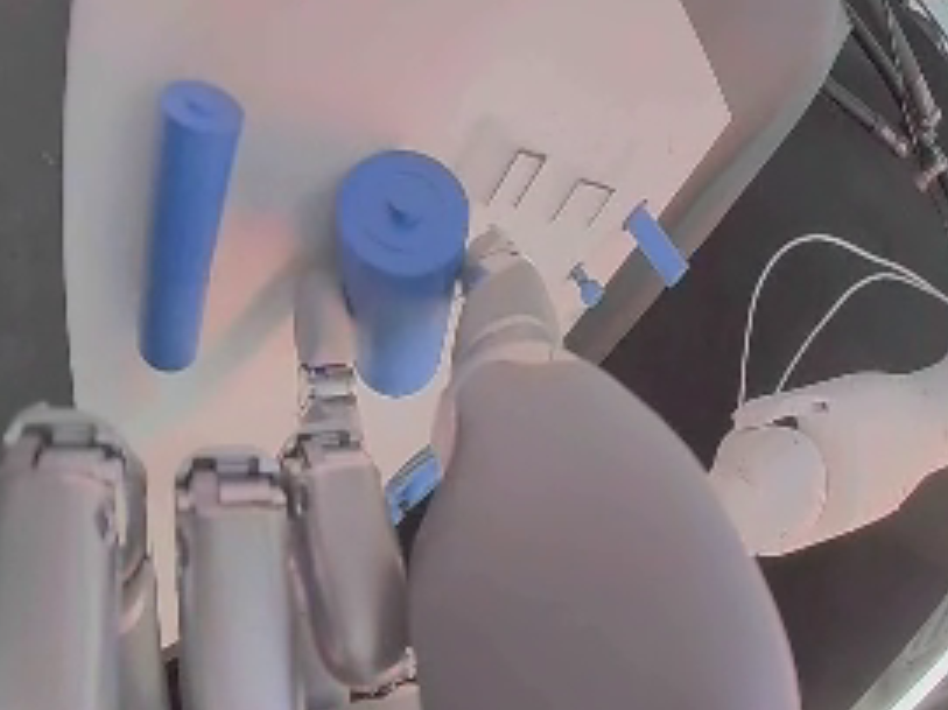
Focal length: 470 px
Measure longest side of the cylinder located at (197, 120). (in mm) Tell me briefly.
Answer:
It measures roughly 49 mm.
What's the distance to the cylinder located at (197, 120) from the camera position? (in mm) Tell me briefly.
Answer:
That's 65 mm.
